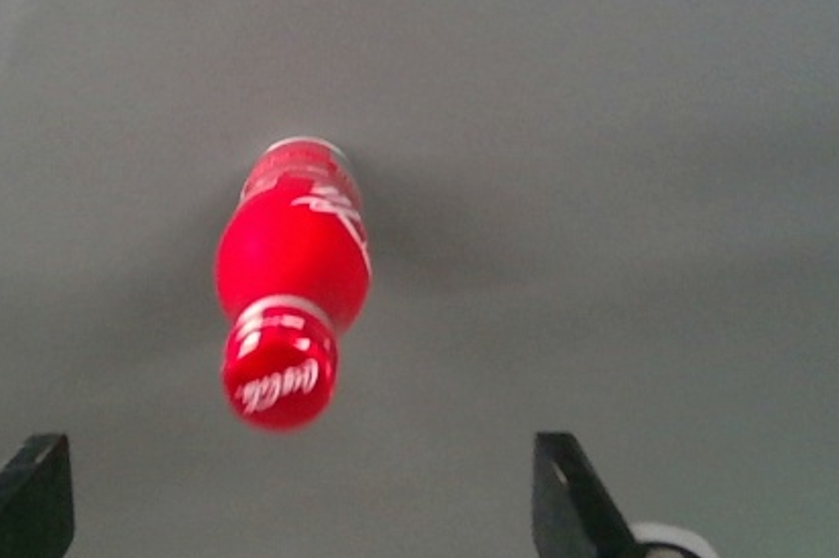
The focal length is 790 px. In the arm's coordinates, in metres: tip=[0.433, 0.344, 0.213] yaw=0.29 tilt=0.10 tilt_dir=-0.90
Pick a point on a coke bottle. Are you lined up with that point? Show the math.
Coke bottle: pixel (290, 253)
Going straight down, the gripper lands at: (299, 336)
Error right in the image ≈ -0.003 m
Error up in the image ≈ 0.011 m
Image right, in the arm's axes = (cos(yaw), sin(yaw)) = (cos(0.29), sin(0.29)) = (0.958, 0.286)
Image up, in the arm's axes = (-sin(yaw), cos(yaw)) = (-0.286, 0.958)
Move = error right * image right + error up * image up = -0.003 * (0.958, 0.286) + 0.011 * (-0.286, 0.958) = (-0.006, 0.010) m
Goal = tip + move = (0.433, 0.344) + (-0.006, 0.010) = (0.427, 0.354) m
Length of the move = sqrt((-0.006)^2 + 0.010^2) = 0.012 m
Lined up (within 0.02 m)? 0.012 < 0.02, so yes
